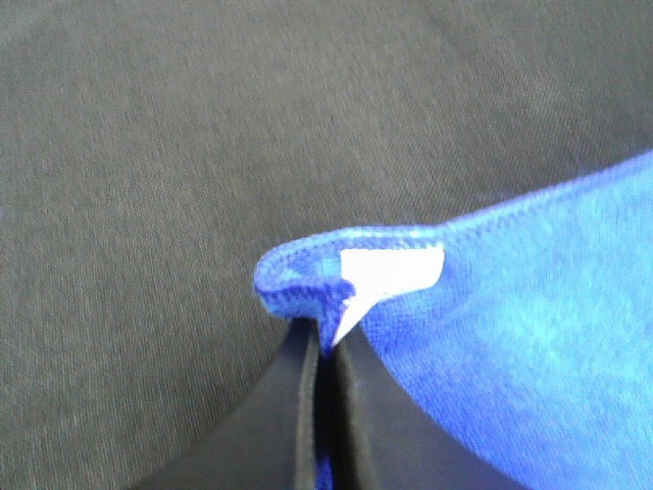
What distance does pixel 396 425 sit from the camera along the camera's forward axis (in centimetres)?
7.5

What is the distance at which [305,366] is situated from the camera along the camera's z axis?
9.2cm

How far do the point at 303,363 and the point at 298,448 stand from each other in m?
0.03

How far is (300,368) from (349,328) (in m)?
0.02

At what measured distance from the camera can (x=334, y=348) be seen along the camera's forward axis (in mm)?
101

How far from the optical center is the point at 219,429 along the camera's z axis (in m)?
0.07

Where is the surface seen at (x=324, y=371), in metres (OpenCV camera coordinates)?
(0.000, 0.031, 0.104)

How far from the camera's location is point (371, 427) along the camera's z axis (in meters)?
0.07

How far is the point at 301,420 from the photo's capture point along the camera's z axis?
7.5 cm

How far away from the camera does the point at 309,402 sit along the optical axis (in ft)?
0.27

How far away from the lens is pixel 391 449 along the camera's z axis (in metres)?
0.07

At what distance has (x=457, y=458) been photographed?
0.07 m

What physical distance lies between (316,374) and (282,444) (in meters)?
0.03

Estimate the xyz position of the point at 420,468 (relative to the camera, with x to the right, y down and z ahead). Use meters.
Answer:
(0.012, 0.031, 0.063)

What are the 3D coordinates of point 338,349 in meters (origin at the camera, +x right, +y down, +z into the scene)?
(0.003, 0.025, 0.100)
